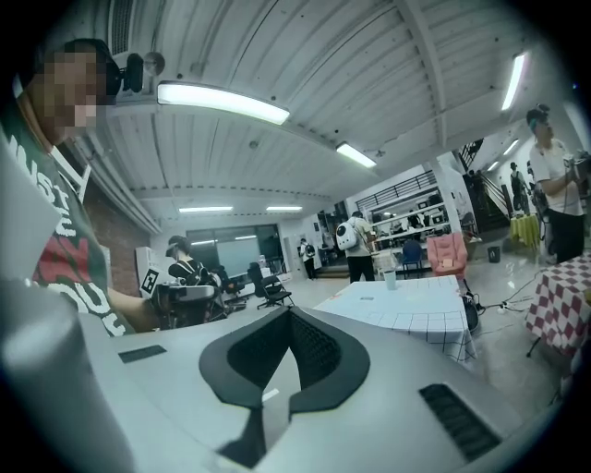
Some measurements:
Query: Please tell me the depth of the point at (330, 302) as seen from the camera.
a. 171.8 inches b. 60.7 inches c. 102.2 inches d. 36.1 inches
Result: d. 36.1 inches
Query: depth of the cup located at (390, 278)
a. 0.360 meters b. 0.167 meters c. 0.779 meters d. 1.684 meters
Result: c. 0.779 meters
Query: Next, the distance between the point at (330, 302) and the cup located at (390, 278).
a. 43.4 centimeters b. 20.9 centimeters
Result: a. 43.4 centimeters
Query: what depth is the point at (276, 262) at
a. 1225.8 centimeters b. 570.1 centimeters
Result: b. 570.1 centimeters
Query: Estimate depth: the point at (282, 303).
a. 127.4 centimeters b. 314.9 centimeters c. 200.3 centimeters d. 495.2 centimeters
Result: b. 314.9 centimeters
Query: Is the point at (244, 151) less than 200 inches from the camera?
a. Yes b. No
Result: a. Yes
